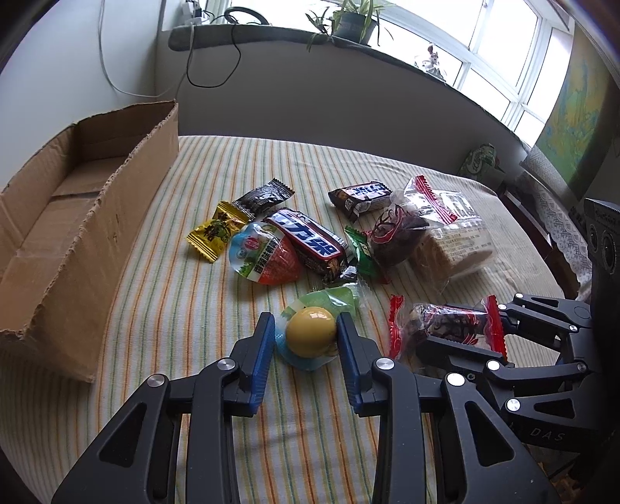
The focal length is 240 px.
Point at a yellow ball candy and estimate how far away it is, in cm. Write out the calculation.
Location: (310, 329)
Opposite edges: (310, 307), (310, 358)
Apparent size = 358 - 307 = 51 px
Real size ≈ 2.5 cm
Depth = focal length × real size / apparent size = 240 × 2.5 / 51 = 11.8 cm
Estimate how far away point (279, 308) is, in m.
0.138
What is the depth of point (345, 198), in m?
0.203
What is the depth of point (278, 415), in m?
0.098
